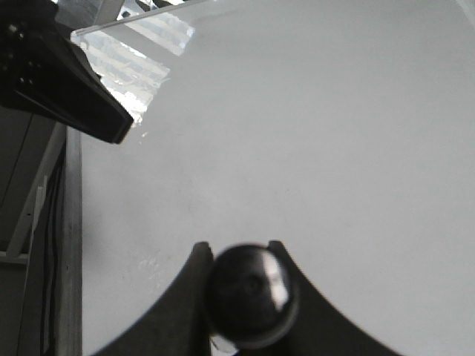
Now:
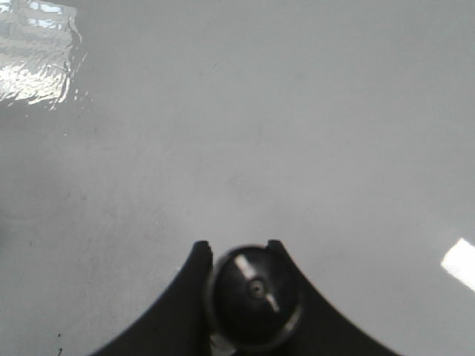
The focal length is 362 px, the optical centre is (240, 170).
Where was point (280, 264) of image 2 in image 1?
on the gripper
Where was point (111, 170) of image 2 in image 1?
hidden
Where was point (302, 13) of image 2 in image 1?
[372, 179]
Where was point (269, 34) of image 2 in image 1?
[343, 185]
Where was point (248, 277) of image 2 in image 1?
moved
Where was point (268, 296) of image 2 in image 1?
on the gripper
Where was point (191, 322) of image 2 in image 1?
on the gripper
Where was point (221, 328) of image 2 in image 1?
on the gripper
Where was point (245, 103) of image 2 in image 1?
[311, 232]
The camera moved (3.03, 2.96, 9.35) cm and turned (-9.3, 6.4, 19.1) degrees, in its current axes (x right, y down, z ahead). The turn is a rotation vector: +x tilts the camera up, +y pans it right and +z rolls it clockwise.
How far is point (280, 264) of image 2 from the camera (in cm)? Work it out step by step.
Same point in image 1: it moves with the camera, so can't triangulate
Depth by eye ≈ 9.0 cm
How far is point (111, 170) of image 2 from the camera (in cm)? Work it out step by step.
Same point in image 1: hidden, so can't triangulate
Depth by eye ≈ 24.6 cm
